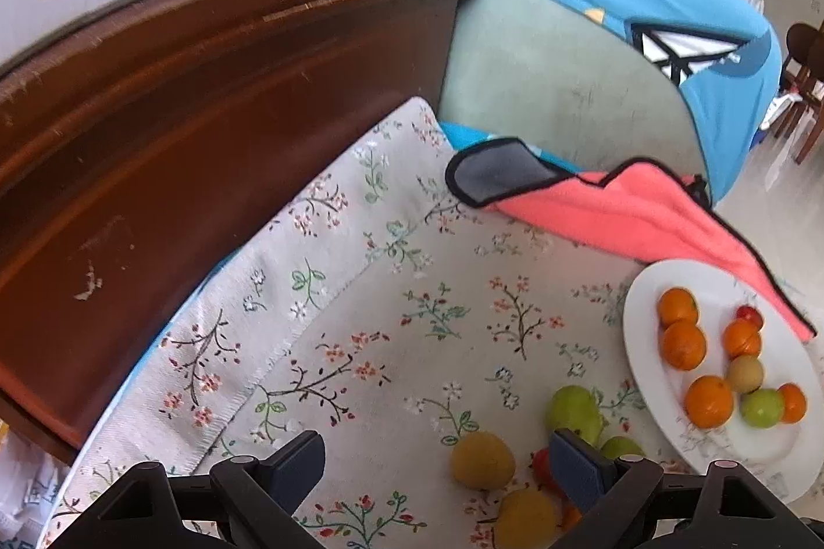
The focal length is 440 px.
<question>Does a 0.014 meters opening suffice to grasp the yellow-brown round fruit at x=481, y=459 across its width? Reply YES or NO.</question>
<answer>NO.</answer>
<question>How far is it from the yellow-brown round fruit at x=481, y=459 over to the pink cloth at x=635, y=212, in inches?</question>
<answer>9.4</answer>
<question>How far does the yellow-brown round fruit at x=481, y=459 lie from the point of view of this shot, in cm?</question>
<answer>19.0</answer>
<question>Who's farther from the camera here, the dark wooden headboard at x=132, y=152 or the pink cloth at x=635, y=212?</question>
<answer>pink cloth</answer>
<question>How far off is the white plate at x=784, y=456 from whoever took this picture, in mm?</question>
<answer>224</answer>
